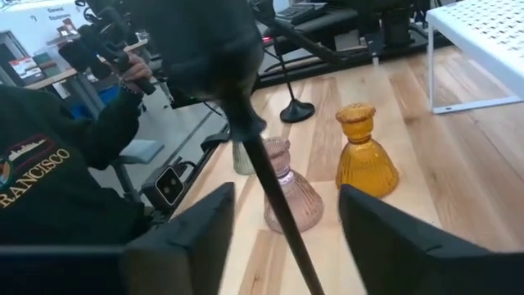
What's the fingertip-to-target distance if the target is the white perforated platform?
25 centimetres.
